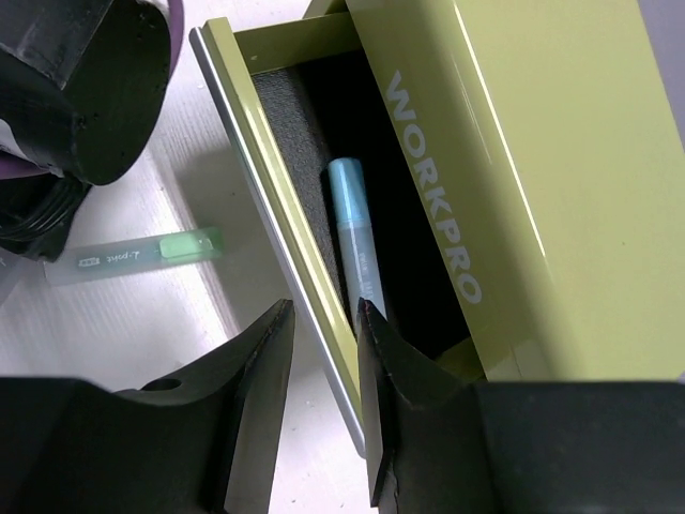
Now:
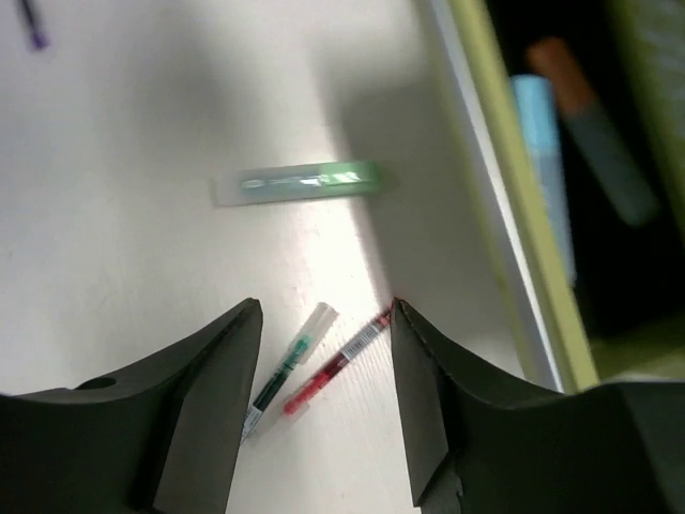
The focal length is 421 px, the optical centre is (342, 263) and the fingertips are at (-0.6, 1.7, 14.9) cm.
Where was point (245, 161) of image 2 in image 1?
[78, 240]
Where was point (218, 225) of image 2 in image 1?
[55, 303]
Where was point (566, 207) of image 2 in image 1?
[378, 270]
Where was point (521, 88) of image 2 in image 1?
[335, 169]
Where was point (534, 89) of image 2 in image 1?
[347, 169]
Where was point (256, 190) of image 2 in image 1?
[92, 267]
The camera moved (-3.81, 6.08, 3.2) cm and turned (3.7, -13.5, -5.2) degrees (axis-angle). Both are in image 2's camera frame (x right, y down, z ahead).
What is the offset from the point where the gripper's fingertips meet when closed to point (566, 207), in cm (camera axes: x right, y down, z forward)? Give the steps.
Same point in image 1: (378, 270)
Lens distortion: small
With the camera's turn undone = (378, 270) rotated by (-3.7, 13.5, 5.2) degrees = (480, 306)
Shift in y = 306 - 207 = 99 px
Pixels from centre = 306 - 263 = 43 px
Depth = (focal length * move down - pixels from centre * move ahead) / shift = (421 * 6.08 - 43 * 3.2) / 99 = (2559.68 - 137.6) / 99 = 2422.08 / 99 = 24.5 cm
Right of the camera = (x - centre x) * depth / focal length = (566 - 342) * 24.5 / 421 = 13.0 cm
Down from the camera = (y - centre y) * depth / focal length = (207 - 263) * 24.5 / 421 = -3.3 cm
Offset = (right, down, depth) - fingertips = (13.0, -3.3, 24.5) - (-0.6, 1.7, 14.9) = (13.6, -5.0, 9.6) cm
Between the fingers? no
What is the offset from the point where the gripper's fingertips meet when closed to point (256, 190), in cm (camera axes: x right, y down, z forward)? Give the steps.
Same point in image 1: (92, 267)
Lens distortion: small
With the camera's turn undone = (92, 267) rotated by (-3.7, 13.5, 5.2) degrees = (211, 276)
Shift in y = 276 - 190 = 86 px
Pixels from centre = 276 - 263 = 13 px
Depth = (focal length * move down - pixels from centre * move ahead) / shift = (421 * 6.08 - 13 * 3.2) / 86 = (2559.68 - 41.6) / 86 = 2518.08 / 86 = 29.3 cm
Right of the camera = (x - centre x) * depth / focal length = (256 - 342) * 29.3 / 421 = -6.0 cm
Down from the camera = (y - centre y) * depth / focal length = (190 - 263) * 29.3 / 421 = -5.1 cm
Offset = (right, down, depth) - fingertips = (-6.0, -5.1, 29.3) - (-0.6, 1.7, 14.9) = (-5.4, -6.8, 14.4) cm
Between the fingers? no
